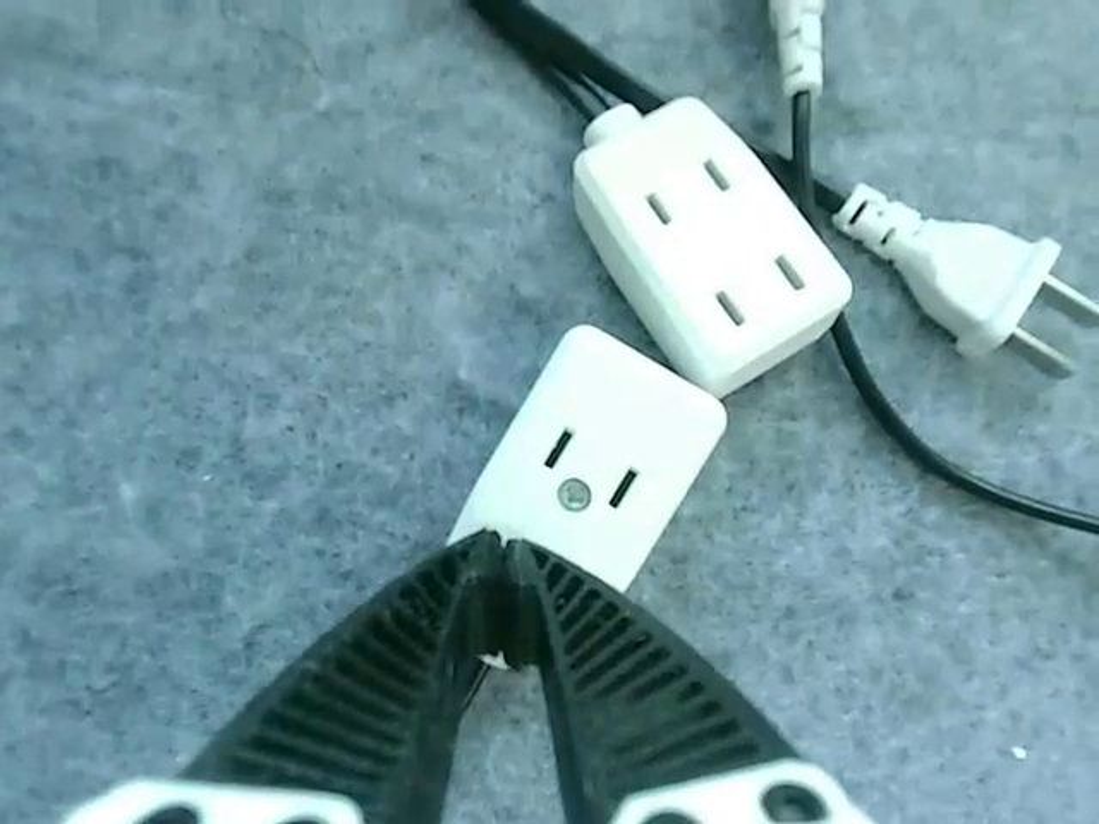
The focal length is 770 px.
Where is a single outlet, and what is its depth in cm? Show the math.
Pixel: (593, 454)
Endpoints: (546, 547), (656, 363)
Size in pixels = √((656 - 546)² + (547 - 363)²) = 214 px
Actual size ≈ 3.2 cm
Depth = focal length × actual size / size in pixels = 770 × 3.2 / 214 = 11.5 cm
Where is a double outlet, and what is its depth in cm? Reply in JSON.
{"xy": [708, 241], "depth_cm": 12.8}
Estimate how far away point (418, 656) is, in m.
0.09
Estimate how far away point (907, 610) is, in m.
0.14
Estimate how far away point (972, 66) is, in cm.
15.9
